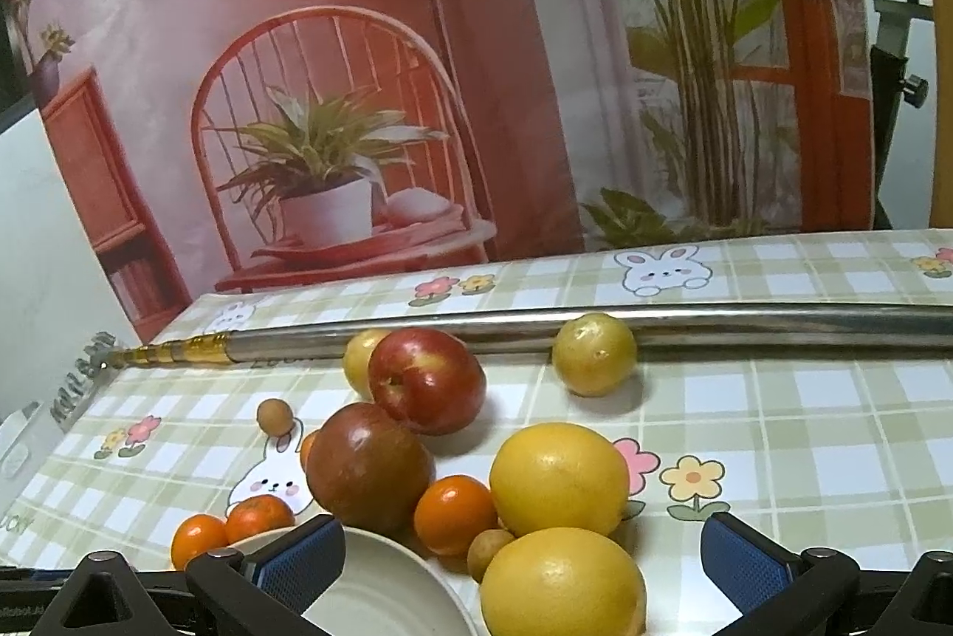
Reading the photo as a north-up map, which of the yellow lemon at 595,354 or the big yellow fruit at 562,597 would you reach first when walking in from its northern edge?
=> the yellow lemon
Counting pixel rows from the top of the image, which of the big yellow fruit at 562,597 or the yellow lemon at 595,354 has the lower row index?
=> the yellow lemon
Relative to the yellow lemon at 595,354, does the big yellow fruit at 562,597 belong to the background or the foreground of the shot?
=> the foreground
Which side of the yellow lemon at 595,354, right or left in the camera view, faces away from the red apple at 427,380?
=> right
To shift the view from the red apple at 427,380 toward the yellow lemon at 595,354, should the camera pan left or right?
=> right
